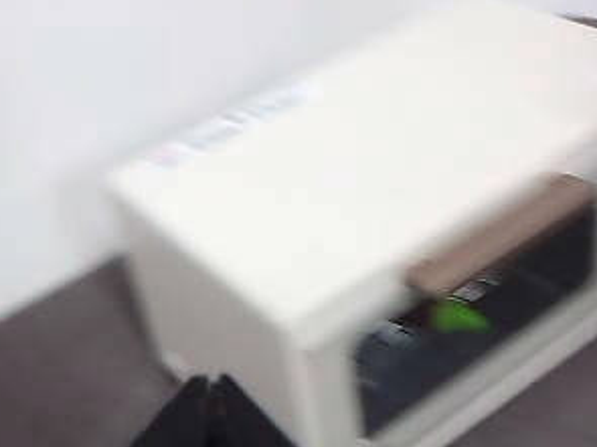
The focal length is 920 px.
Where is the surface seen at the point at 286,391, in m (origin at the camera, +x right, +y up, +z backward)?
(-0.007, -0.096, -0.525)

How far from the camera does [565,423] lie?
66.6cm

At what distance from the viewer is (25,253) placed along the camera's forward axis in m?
0.825

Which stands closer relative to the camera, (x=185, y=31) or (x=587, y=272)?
(x=587, y=272)

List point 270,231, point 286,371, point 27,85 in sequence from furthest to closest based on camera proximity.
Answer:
1. point 27,85
2. point 270,231
3. point 286,371

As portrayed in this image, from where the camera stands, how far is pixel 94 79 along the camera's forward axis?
79.1 centimetres

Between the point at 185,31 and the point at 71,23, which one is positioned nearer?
the point at 71,23

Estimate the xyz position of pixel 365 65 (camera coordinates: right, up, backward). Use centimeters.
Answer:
(4.9, 11.8, -69.1)

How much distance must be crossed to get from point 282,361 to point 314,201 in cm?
10.6

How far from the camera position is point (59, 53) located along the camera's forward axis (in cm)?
75.9

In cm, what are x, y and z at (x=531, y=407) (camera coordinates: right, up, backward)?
(16.6, -13.2, -68.2)

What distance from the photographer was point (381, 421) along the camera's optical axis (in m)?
0.584

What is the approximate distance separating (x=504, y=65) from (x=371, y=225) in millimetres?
199

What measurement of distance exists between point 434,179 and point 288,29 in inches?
15.44

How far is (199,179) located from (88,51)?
241mm

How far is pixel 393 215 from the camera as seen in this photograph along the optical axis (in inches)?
21.29

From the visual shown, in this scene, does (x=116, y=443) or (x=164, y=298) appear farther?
(x=116, y=443)

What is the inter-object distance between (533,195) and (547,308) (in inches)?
4.76

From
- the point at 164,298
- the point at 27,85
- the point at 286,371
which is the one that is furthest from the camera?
the point at 27,85

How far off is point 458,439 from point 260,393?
6.97 inches

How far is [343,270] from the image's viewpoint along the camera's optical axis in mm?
508

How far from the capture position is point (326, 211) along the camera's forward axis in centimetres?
55.3

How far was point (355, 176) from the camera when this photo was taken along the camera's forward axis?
1.898ft
